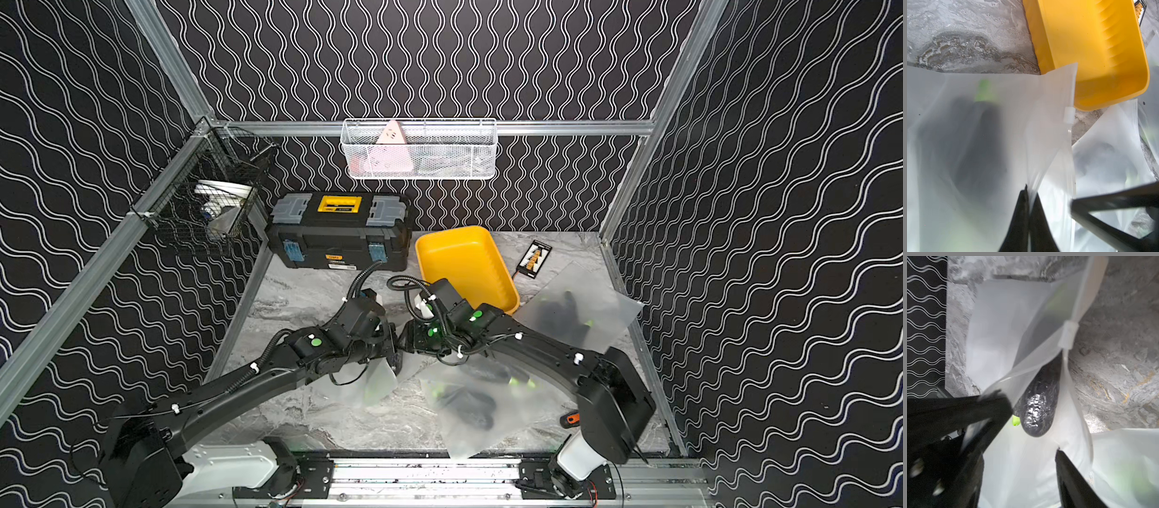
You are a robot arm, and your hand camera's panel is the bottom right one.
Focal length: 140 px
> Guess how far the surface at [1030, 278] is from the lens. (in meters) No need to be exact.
Approx. 0.25m
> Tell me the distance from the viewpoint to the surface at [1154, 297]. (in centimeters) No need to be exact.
Approx. 16cm
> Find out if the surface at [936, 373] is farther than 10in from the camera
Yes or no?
Yes
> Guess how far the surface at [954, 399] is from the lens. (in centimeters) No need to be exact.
Approx. 9cm
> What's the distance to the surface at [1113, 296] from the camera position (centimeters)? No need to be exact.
Approx. 18cm
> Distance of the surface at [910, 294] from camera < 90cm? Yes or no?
Yes
